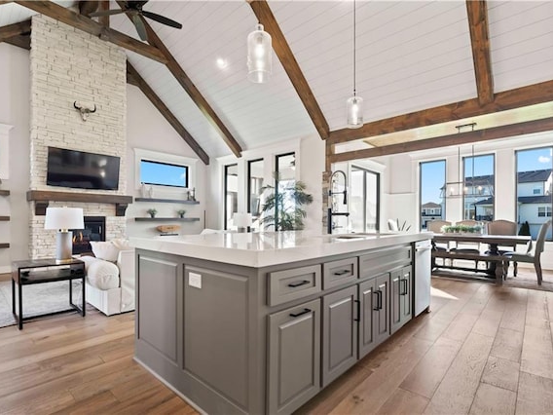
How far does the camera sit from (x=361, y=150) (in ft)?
20.8

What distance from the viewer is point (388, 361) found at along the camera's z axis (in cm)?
235

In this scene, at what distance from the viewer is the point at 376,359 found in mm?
2385

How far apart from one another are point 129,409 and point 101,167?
5.85 m

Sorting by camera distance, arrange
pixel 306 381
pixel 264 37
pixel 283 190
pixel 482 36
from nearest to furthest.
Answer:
pixel 306 381 < pixel 264 37 < pixel 482 36 < pixel 283 190

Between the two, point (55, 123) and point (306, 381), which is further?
point (55, 123)

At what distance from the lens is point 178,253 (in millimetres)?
1822

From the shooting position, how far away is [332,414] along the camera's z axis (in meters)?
1.72

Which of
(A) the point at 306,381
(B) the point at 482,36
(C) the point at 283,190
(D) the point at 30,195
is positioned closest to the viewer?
(A) the point at 306,381

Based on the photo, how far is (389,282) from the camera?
260 centimetres

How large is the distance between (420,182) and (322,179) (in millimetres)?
4009

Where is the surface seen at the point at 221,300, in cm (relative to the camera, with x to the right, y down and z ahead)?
(-29, 48, 161)

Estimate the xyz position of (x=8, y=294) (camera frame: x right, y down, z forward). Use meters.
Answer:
(-3.64, 1.18, 4.13)

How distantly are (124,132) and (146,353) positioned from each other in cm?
596

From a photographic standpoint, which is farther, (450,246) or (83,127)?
(450,246)

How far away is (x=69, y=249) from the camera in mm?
3521

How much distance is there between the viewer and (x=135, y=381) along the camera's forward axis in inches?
79.5

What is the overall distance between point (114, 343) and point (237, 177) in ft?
21.1

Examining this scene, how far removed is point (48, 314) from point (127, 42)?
5.09 m

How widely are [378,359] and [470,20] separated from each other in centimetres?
409

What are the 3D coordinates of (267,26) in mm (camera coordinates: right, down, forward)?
(-152, -2891, 4967)

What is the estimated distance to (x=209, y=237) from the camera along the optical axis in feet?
7.42

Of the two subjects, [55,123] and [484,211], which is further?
[484,211]
